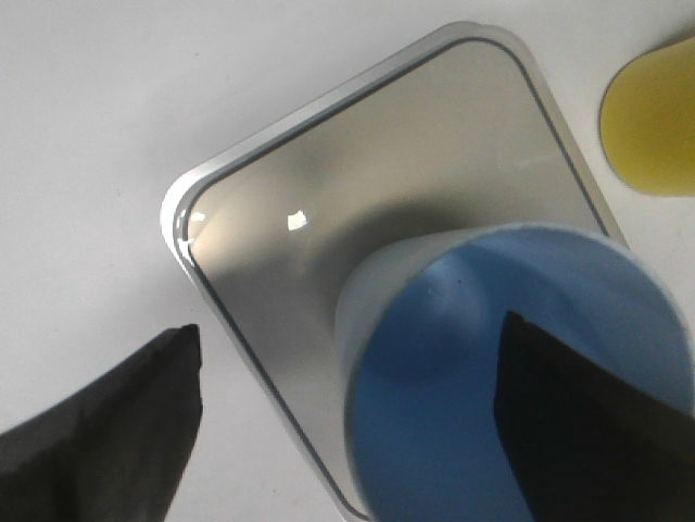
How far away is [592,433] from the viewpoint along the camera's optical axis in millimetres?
81

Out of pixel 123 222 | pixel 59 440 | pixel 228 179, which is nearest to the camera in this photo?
pixel 59 440

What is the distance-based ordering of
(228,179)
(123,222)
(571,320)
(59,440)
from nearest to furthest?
1. (59,440)
2. (571,320)
3. (228,179)
4. (123,222)

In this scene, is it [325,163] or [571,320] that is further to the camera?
[325,163]

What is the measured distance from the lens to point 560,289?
157mm

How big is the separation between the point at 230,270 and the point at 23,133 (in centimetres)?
9.6

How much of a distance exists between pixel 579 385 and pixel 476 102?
123mm

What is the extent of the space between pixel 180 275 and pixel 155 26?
94mm

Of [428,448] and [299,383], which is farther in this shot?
[299,383]

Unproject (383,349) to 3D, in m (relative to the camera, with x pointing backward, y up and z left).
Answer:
(-0.193, -0.041, -0.013)

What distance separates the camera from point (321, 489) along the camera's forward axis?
222 mm

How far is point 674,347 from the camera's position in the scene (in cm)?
12.3

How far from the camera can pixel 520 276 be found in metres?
0.17

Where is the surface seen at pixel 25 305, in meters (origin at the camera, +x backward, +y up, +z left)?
(-0.199, -0.025, 0.120)

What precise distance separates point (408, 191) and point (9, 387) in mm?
165

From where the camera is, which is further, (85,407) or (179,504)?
(179,504)

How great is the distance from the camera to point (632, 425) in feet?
0.24

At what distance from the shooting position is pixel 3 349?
199mm

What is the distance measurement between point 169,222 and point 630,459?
174 millimetres

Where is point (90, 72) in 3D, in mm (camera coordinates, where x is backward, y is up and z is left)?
(-199, 61, 95)

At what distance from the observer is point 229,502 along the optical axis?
0.22 metres

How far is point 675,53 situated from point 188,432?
21.1 cm

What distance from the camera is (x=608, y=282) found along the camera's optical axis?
142mm
